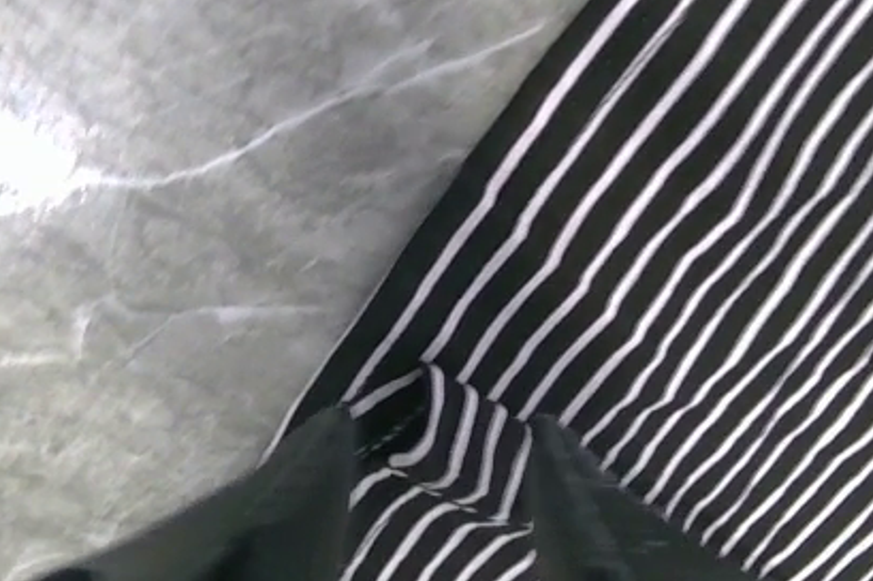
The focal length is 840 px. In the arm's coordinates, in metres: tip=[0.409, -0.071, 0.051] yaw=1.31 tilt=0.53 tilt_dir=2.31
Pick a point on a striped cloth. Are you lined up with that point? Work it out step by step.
Striped cloth: at (805, 227)
Spot straight below the gripper: (397, 344)
Offset right in the image ≈ 0.099 m
Offset up in the image ≈ 0.018 m
Image right, in the arm's axes = (cos(yaw), sin(yaw)) = (cos(1.31), sin(1.31)) = (0.258, 0.966)
Image up, in the arm's axes = (-sin(yaw), cos(yaw)) = (-0.966, 0.258)
Move = offset right * image right + offset up * image up = 0.099 * (0.258, 0.966) + 0.018 * (-0.966, 0.258) = (0.008, 0.100) m
New position = tip + move = (0.409, -0.071) + (0.008, 0.100) = (0.417, 0.029) m
Distance to move = sqrt(0.008^2 + 0.100^2) = 0.100 m
Lined up (within 0.02 m)? 0.100 >= 0.02, so no
